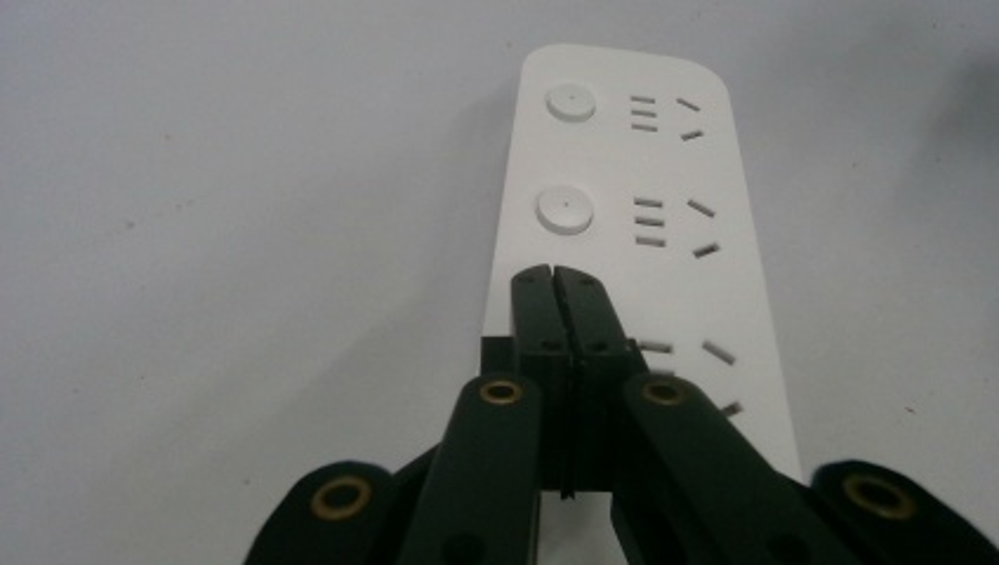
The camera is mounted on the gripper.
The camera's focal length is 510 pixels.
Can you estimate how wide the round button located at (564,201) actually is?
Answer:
~1.4 centimetres.
